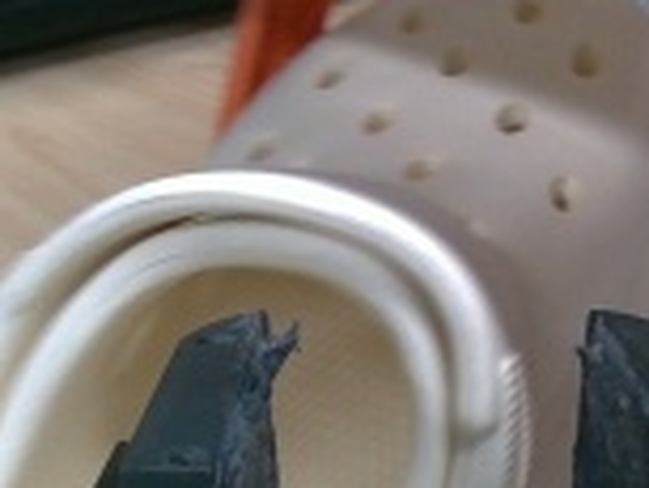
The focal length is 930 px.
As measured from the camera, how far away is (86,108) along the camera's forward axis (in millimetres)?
323

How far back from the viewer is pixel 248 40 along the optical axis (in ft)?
0.78

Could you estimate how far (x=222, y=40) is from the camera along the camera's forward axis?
0.34 m

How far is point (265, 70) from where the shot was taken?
24.4 cm

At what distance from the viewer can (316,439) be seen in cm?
18.3

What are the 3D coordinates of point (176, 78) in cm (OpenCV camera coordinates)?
(-5.1, -5.6, 32.8)

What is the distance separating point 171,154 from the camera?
11.88 inches

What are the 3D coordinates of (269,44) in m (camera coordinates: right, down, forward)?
(-0.014, -0.050, 0.242)

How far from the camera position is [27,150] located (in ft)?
1.02

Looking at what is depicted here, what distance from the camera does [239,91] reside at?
0.792ft

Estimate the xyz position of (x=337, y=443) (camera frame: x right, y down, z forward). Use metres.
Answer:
(0.003, 0.040, 0.182)

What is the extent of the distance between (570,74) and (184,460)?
155 millimetres

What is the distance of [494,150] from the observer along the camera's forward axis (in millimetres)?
192
